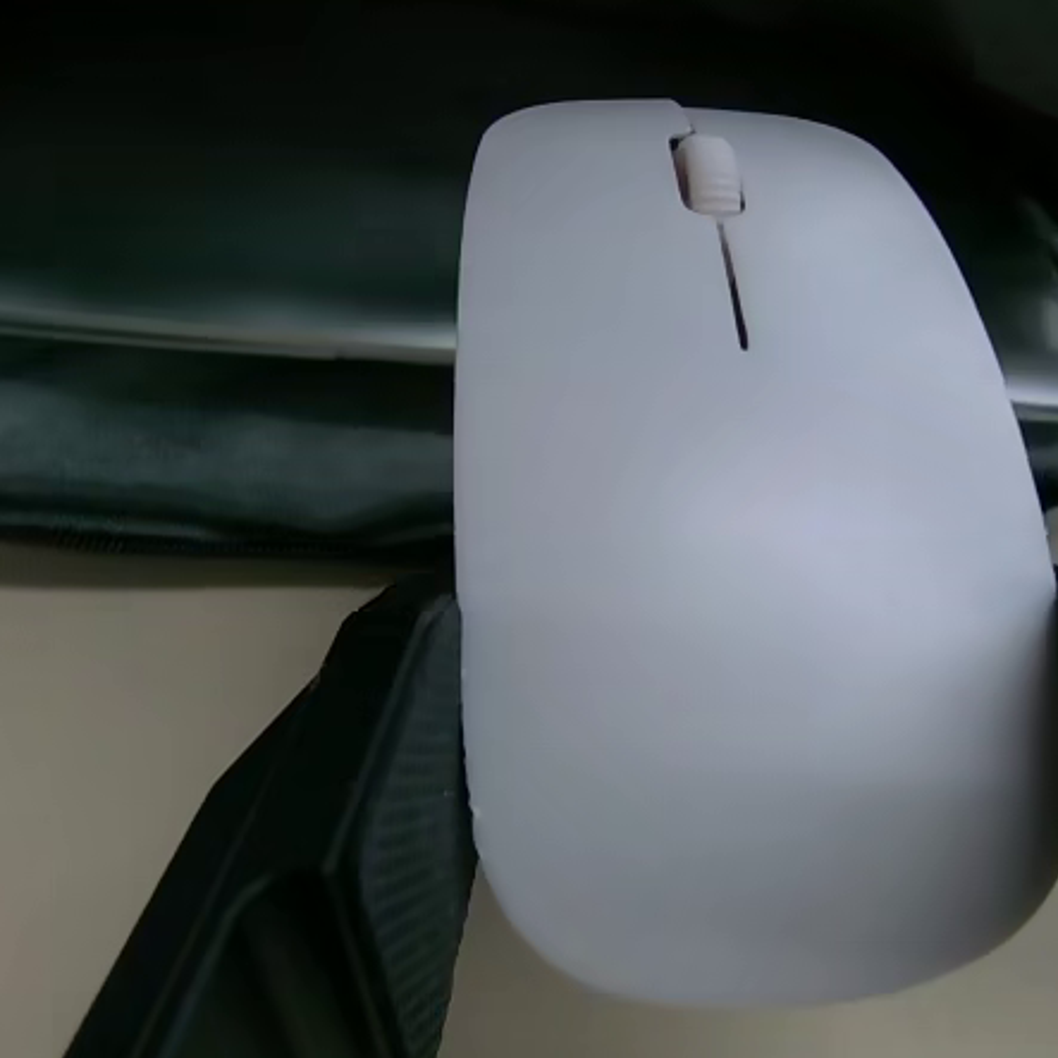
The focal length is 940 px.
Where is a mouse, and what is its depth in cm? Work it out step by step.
Location: (767, 748)
Edges: (457, 564), (1044, 535)
Size in the image = √((1044 - 457)² + (564 - 535)²) = 588 px
Actual size ≈ 5.4 cm
Depth = focal length × actual size / size in the image = 940 × 5.4 / 588 = 8.6 cm
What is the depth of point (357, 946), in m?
0.061
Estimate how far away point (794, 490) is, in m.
0.086
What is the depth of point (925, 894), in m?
0.079
